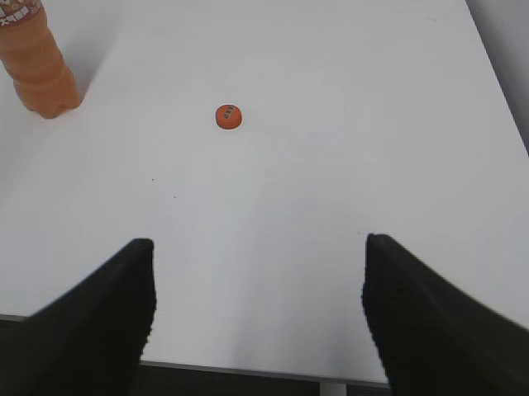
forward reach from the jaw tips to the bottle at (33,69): 33.1 centimetres
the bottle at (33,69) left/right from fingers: 22.6 centimetres to the left
